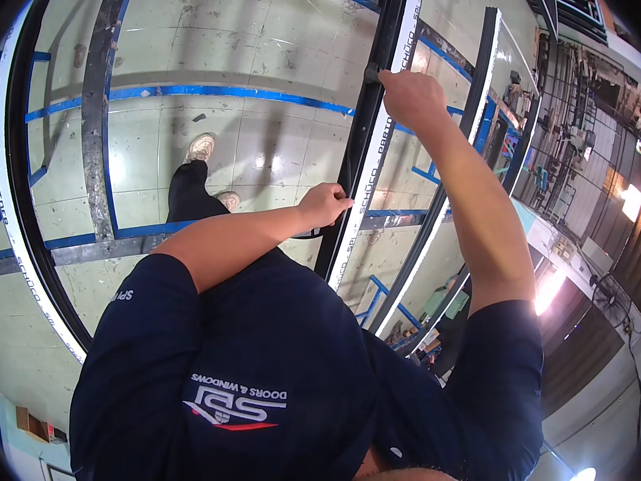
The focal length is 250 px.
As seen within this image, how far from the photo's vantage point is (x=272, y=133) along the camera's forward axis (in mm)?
1214

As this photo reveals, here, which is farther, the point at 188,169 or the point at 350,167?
the point at 188,169

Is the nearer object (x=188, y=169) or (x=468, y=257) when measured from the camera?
(x=468, y=257)

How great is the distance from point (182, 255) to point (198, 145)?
977 mm

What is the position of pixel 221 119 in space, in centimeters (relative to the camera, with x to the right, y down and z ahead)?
(-47.7, -58.6, 102.0)

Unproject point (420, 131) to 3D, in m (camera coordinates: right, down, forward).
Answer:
(0.138, -0.151, 0.297)

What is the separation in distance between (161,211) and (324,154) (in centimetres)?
99.8

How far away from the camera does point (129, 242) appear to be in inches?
14.64

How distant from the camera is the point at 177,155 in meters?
1.005

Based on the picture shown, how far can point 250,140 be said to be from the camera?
1173mm

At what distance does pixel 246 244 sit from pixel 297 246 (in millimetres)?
1443

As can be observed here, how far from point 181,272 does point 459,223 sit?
33.9 centimetres

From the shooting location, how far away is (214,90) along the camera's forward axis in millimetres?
768

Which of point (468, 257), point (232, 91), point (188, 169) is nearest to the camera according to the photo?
point (468, 257)

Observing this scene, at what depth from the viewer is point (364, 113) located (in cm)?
46.2

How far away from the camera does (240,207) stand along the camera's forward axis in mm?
1337

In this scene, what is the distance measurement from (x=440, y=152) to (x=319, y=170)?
127.1 centimetres

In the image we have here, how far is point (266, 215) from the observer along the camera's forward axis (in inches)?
14.17

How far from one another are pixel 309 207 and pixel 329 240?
0.204 meters

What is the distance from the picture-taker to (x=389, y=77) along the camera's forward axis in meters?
0.306

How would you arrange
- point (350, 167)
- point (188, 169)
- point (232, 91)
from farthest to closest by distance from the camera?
1. point (188, 169)
2. point (232, 91)
3. point (350, 167)

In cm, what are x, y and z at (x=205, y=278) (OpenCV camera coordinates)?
(-13.9, 4.5, 27.3)

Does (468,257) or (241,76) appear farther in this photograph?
(241,76)
